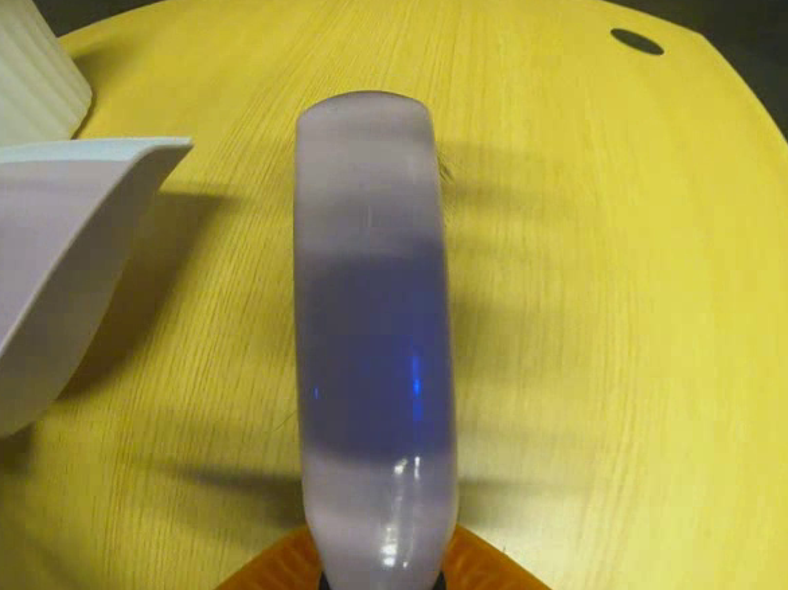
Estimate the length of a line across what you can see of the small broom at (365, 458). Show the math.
Physical span ≈ 3.5 cm
Opposite edges: (302, 461), (455, 455)
Span in pixels = √((455 − 302)² + (461 − 455)²) = 153 px
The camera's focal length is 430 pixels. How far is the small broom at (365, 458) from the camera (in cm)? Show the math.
Distance = focal length × physical span / span in pixels = 430 × 3.5 / 153 = 9.8 cm
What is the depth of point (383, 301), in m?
0.09
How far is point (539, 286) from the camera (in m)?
0.17
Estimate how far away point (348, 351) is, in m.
0.09
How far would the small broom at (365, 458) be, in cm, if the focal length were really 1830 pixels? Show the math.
Distance = focal length × physical span / span in pixels = 1830 × 3.5 / 153 = 41.9 cm
